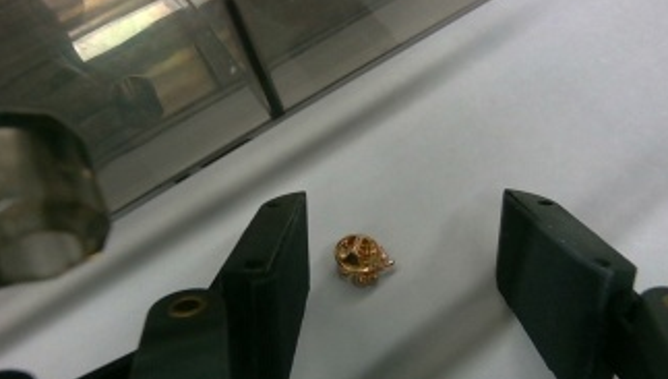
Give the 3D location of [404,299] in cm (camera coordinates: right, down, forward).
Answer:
(1.7, 2.7, 10.8)

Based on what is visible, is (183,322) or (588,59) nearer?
(183,322)

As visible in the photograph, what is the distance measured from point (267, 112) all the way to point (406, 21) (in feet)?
0.199

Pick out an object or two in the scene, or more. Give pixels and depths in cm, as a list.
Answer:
- small gold ornament (362,257): 11.0 cm

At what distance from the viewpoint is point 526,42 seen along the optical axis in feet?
0.474

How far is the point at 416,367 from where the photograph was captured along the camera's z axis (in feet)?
0.327

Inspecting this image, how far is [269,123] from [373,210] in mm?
48

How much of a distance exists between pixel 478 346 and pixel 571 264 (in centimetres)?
4.1

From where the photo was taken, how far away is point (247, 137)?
14.6 cm

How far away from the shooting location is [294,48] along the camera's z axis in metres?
0.159

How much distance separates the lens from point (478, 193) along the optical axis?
0.119 m

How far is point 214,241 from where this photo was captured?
0.128 metres

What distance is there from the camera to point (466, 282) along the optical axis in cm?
10.7

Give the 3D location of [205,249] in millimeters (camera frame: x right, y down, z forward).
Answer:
(-35, 17, 127)

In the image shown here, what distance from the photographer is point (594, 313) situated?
0.062m

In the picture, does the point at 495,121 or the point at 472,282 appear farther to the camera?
the point at 495,121

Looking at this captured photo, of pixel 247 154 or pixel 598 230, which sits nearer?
pixel 598 230

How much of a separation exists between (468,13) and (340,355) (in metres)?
0.124
